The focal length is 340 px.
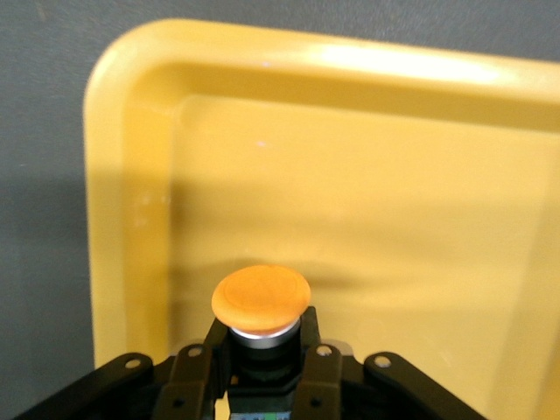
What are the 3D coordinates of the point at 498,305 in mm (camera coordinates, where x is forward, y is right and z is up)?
(185, 119, -52)

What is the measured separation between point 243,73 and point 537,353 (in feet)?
0.724

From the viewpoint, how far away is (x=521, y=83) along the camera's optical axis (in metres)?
0.132

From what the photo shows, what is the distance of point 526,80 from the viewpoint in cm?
13.2

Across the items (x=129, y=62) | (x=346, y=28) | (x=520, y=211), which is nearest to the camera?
(x=129, y=62)

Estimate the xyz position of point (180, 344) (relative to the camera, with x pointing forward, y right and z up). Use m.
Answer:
(0.180, -0.054, -0.071)

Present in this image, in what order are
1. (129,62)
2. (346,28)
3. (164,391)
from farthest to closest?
(346,28) > (129,62) > (164,391)

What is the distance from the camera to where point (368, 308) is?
18.1 cm

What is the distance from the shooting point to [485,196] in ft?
0.558

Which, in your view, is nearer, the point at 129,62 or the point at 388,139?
the point at 129,62

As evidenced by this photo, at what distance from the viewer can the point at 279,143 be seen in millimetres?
159

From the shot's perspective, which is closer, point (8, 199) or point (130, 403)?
point (130, 403)

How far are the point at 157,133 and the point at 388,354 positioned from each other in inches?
4.81

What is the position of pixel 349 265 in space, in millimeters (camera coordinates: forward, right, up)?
(175, 35, -28)

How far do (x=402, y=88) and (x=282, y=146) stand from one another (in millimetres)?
57

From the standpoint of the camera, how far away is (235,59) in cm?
12.6

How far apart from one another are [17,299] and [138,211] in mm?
99

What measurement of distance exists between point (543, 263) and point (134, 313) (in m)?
0.209

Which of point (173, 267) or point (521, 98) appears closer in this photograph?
point (521, 98)

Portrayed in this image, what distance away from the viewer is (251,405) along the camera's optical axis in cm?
12.1

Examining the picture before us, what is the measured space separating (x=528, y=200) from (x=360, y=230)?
88mm

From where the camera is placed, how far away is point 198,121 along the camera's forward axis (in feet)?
0.506

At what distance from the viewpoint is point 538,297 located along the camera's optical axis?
0.185 meters
